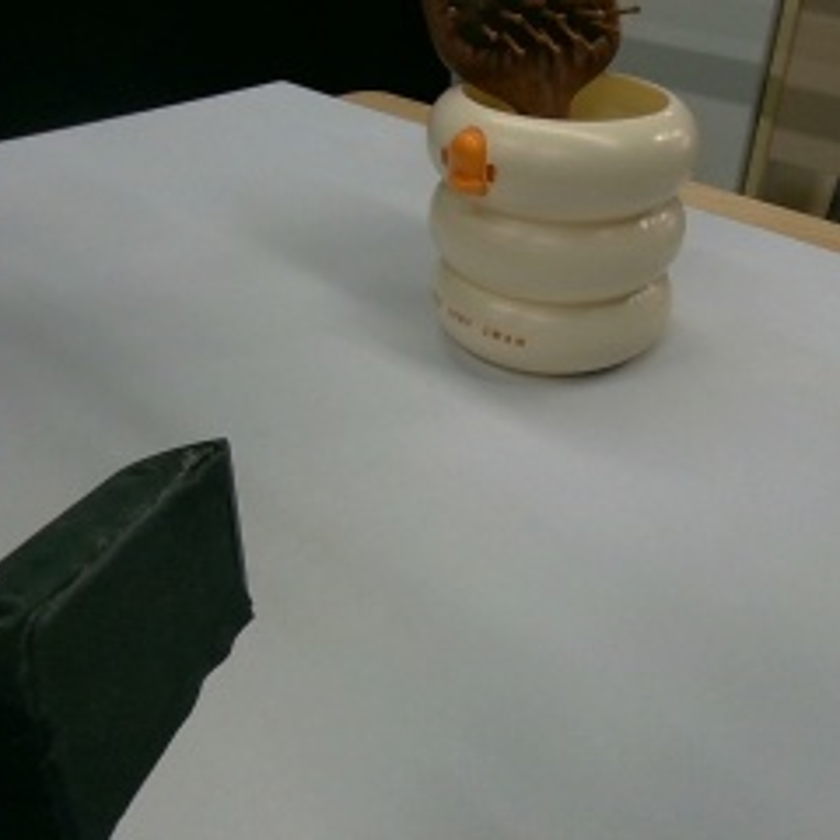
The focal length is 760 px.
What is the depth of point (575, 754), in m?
0.18
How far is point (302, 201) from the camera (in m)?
0.44
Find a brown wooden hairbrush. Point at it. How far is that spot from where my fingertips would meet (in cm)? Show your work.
Where the fingertips would meet: at (584, 464), depth ~ 11.2 cm
Brown wooden hairbrush: at (526, 47), depth ~ 27.5 cm
Ahead = object depth - fingertip depth = 27.5 - 11.2 = 16.3 cm
Right of the fingertips ~ -0.8 cm
Down from the fingertips ~ -14.1 cm
Total distance = sqrt(ahead**2 + right**2 + down**2) = sqrt(16.3**2 + (-0.8)**2 + (-14.1)**2) = 21.6 cm
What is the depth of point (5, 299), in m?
0.34
